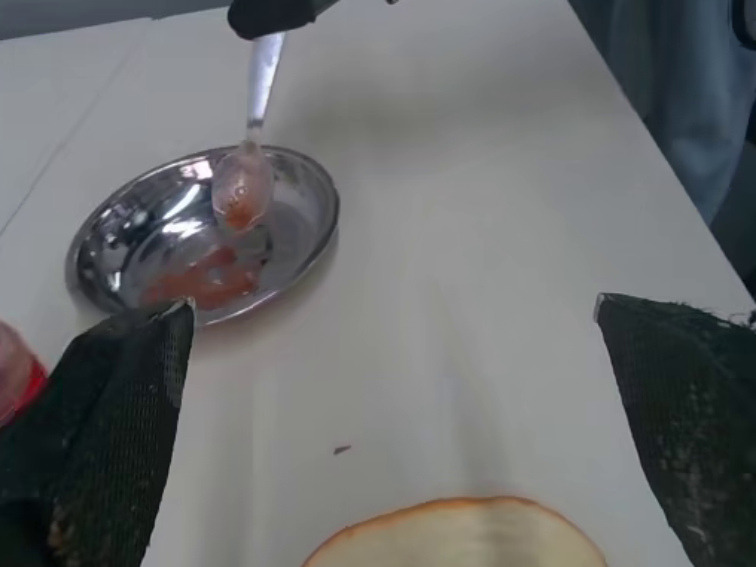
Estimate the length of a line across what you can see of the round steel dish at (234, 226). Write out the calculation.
Real span ≈ 13.3 cm
Endpoints: (76, 290), (333, 187)
Apparent span = √((333 − 76)² + (290 − 187)²) = 277 px
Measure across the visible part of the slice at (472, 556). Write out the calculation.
Real span ≈ 8.4 cm
Endpoints: (310, 556), (603, 556)
Apparent span = 603 − 310 = 293 px
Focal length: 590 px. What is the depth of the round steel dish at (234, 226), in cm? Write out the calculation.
Distance from the camera = focal length × real span ÷ apparent span = 590 × 13.3 ÷ 277 = 28.3 cm
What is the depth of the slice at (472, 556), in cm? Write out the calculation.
Distance from the camera = focal length × real span ÷ apparent span = 590 × 8.4 ÷ 293 = 16.9 cm
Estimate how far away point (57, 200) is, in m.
0.38
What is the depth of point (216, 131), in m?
0.40
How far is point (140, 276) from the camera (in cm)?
30.2
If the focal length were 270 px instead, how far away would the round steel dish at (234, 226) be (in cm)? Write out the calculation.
Distance from the camera = focal length × real span ÷ apparent span = 270 × 13.3 ÷ 277 = 13.0 cm
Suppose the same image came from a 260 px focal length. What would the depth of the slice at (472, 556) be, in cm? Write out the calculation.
Distance from the camera = focal length × real span ÷ apparent span = 260 × 8.4 ÷ 293 = 7.5 cm
